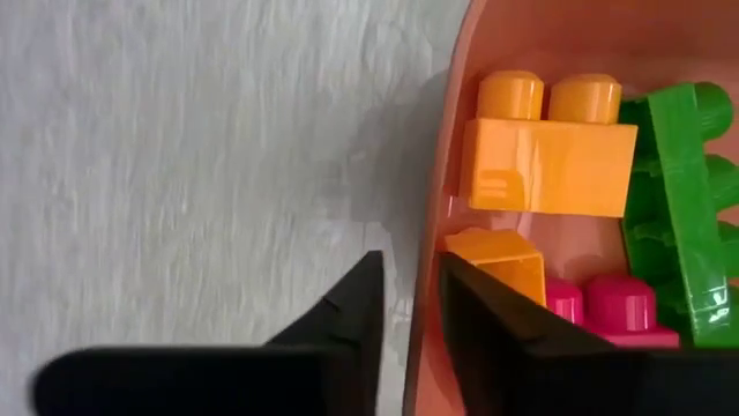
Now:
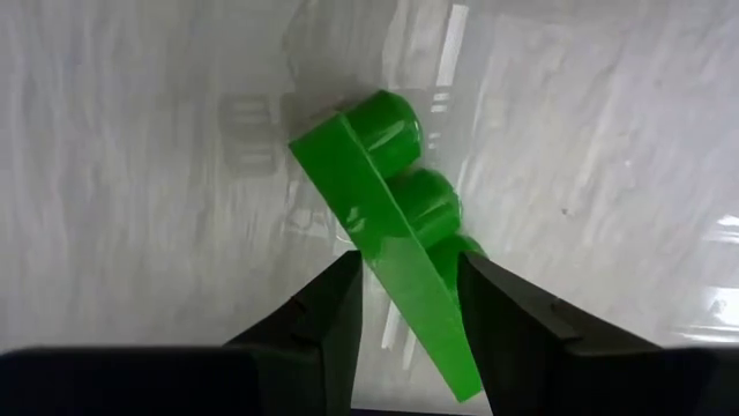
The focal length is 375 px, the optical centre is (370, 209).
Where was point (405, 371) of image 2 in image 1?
out of view
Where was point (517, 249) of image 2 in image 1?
out of view
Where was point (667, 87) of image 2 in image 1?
out of view
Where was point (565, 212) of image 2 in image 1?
out of view
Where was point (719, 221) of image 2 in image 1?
out of view
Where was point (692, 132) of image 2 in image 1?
out of view
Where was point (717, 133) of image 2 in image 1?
out of view
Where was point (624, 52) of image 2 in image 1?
out of view
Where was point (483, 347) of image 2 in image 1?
on the gripper
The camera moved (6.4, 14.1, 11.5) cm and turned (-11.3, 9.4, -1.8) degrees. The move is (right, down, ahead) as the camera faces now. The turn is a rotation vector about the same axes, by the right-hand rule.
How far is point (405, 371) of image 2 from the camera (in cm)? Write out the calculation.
Match in image 1: out of view, so can't triangulate
Depth ≈ 19.3 cm
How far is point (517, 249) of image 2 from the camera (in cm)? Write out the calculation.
Match in image 1: out of view, so can't triangulate
Depth ≈ 17.1 cm
